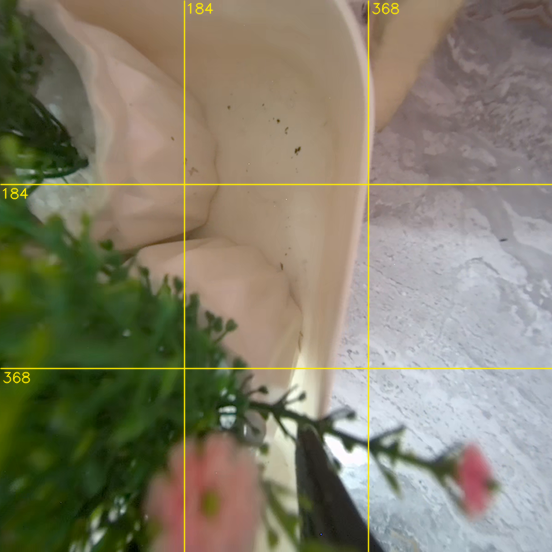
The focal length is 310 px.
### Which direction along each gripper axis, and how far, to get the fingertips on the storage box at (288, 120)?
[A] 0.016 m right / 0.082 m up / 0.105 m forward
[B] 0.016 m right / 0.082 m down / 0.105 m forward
A

